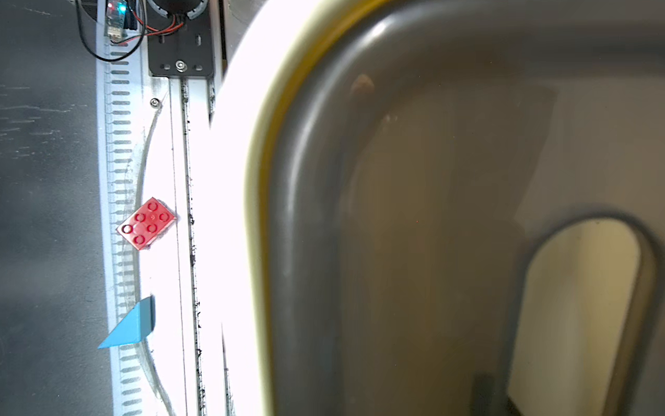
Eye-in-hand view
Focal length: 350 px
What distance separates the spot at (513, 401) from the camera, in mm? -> 63
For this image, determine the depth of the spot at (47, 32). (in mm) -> 433
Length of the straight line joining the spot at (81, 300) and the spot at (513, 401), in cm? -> 47.2
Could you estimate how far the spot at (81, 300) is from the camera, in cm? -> 42.4
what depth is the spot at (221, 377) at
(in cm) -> 44.5
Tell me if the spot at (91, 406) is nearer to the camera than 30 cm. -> Nope
